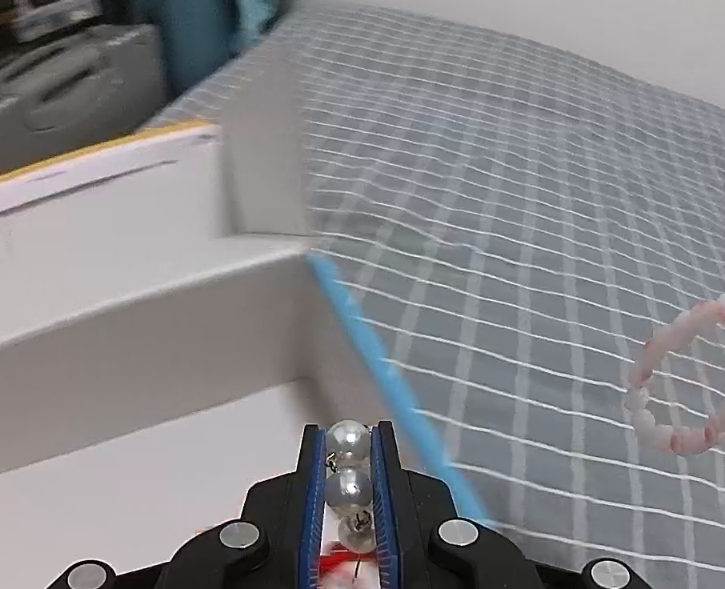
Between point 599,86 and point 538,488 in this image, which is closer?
point 538,488

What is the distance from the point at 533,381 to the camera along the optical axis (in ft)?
1.232

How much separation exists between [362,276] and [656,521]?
1.071 feet

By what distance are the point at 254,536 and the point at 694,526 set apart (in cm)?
37.0

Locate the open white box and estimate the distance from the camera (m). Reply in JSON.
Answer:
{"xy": [69, 407], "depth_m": 0.256}

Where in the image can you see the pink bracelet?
[680,392]

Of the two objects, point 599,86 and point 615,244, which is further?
point 599,86

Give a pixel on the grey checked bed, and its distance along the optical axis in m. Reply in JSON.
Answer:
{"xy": [550, 247], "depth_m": 0.527}

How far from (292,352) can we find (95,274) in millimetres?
237

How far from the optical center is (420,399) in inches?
13.89

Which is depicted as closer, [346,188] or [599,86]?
[346,188]

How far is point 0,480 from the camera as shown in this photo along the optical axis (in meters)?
0.258

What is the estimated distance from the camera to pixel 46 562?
0.751 feet

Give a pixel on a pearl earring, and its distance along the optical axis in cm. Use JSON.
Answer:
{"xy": [346, 487], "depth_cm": 11.0}

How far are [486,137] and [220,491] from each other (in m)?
0.637

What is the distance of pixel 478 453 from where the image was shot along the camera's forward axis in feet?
1.061

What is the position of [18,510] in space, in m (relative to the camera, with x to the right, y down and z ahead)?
(-0.232, 0.143, 0.247)

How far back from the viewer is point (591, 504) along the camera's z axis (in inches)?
11.73

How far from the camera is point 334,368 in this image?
11.24 inches

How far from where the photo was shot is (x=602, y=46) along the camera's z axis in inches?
37.80

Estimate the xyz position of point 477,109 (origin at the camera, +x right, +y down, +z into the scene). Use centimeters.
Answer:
(20.0, -32.3, 79.8)
